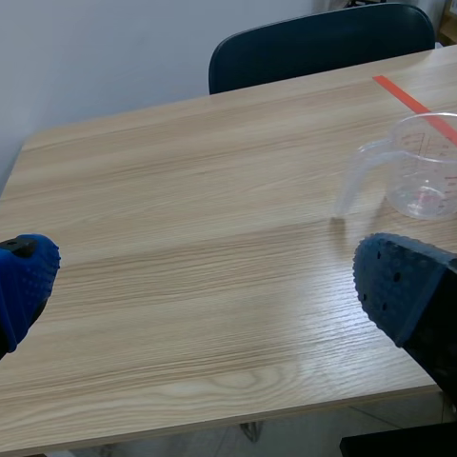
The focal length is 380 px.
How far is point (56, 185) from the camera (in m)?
0.578
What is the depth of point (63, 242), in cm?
48.0
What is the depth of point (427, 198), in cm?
38.0
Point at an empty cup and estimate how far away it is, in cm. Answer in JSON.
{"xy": [427, 166], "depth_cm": 34.8}
